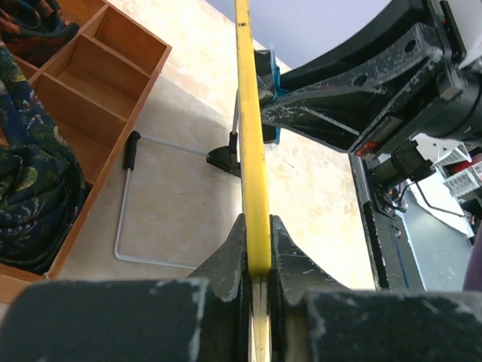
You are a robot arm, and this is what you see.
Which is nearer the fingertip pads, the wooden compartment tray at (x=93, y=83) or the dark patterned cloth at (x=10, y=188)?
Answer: The dark patterned cloth.
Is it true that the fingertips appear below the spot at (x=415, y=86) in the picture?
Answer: Yes.
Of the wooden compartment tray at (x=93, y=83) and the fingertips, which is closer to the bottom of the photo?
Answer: The fingertips.
